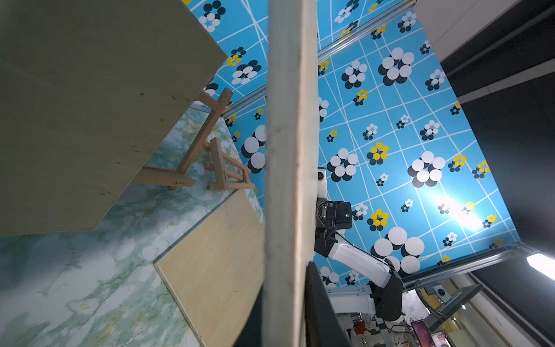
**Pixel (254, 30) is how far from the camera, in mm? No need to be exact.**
573 mm or so.

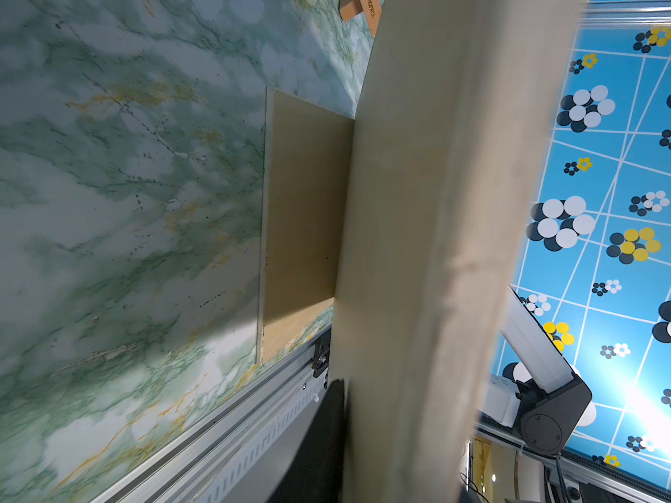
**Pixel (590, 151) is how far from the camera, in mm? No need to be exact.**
609 mm or so.

